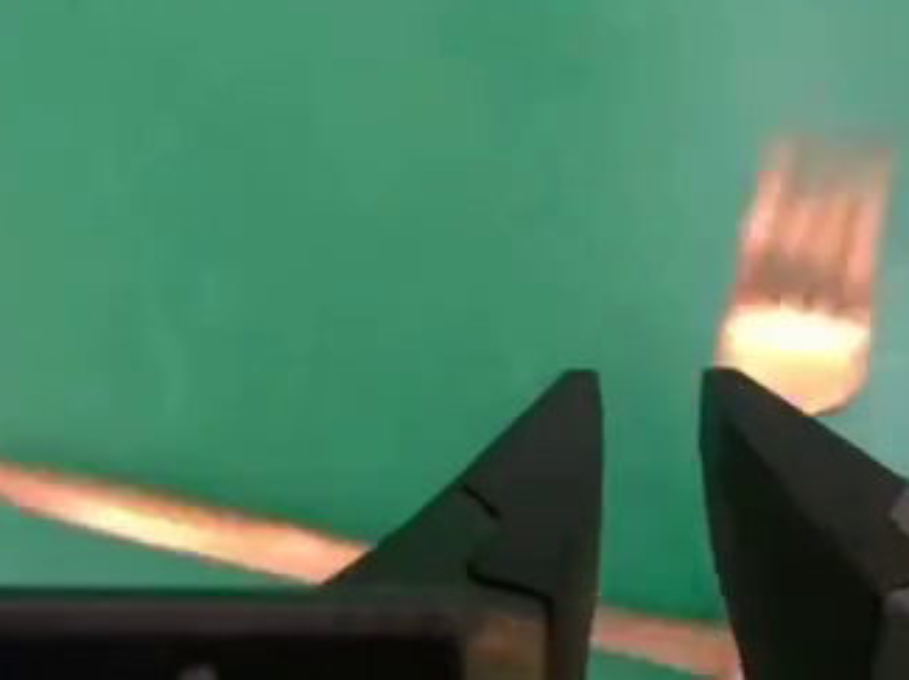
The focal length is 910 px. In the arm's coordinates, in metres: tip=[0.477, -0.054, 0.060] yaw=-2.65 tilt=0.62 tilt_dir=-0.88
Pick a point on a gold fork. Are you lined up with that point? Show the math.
Gold fork: pixel (801, 281)
Going straight down, the gripper lands at: (673, 431)
Error right in the image ≈ 0.023 m
Error up in the image ≈ 0.026 m
Image right, in the arm's axes = (cos(yaw), sin(yaw)) = (cos(-2.65), sin(-2.65)) = (-0.882, -0.472)
Image up, in the arm's axes = (-sin(yaw), cos(yaw)) = (0.472, -0.882)
Move = error right × image right + error up × image up = 0.023 × (-0.882, -0.472) + 0.026 × (0.472, -0.882) = (-0.008, -0.034) m
Goal = tip + move = (0.477, -0.054) + (-0.008, -0.034) = (0.469, -0.088) m
Length of the move = √((-0.008)² + (-0.034)²) = 0.035 m
Lined up (within 0.02 m)? 0.035 ≥ 0.02, so no
